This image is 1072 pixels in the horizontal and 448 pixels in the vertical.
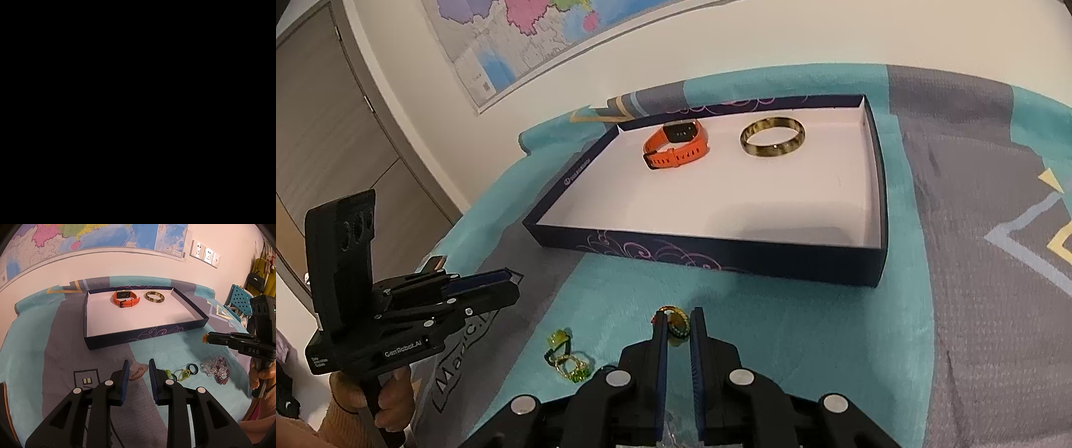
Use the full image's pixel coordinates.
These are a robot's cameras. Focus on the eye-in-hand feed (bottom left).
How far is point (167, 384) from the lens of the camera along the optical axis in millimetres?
75

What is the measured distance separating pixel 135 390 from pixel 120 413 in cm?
4.0

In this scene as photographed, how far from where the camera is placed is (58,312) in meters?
0.223

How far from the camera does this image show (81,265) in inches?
10.15

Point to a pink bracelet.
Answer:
[136,373]

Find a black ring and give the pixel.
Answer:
(193,369)

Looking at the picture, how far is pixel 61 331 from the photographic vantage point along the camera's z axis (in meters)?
0.183

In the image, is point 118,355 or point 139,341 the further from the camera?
point 139,341

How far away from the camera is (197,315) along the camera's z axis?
275mm

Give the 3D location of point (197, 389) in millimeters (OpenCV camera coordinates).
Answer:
(46, 42, 65)

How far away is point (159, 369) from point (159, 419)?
79 millimetres

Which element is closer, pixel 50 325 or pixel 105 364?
pixel 105 364

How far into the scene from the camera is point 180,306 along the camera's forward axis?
31.6 centimetres

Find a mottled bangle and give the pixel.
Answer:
[154, 297]

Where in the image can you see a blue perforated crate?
(240, 300)

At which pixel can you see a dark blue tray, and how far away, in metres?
(147,335), 0.194 metres

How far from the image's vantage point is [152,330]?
0.614 ft

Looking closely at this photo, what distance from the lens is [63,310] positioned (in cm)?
23.0

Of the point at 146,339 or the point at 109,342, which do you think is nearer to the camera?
the point at 109,342

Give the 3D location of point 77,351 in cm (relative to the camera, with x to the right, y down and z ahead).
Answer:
(-10.6, 2.8, 16.1)

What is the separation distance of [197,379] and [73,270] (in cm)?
45.2

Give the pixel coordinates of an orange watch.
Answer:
[124, 299]

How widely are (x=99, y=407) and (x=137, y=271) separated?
0.410 metres
